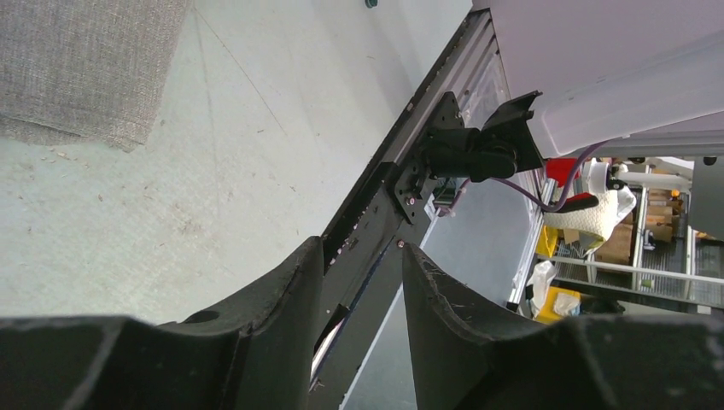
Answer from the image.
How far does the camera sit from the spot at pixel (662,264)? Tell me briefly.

It's about 135.6 inches away.

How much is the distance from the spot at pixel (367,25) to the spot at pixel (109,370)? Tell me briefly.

I get 16.3 inches.

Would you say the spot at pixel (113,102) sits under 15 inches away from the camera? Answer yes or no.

Yes.

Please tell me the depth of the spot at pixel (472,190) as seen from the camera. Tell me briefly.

Somewhere near 24.5 inches.

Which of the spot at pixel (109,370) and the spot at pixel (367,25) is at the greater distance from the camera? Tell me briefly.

The farther one is the spot at pixel (367,25).

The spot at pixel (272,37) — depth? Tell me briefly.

It's roughly 11.8 inches from the lens.

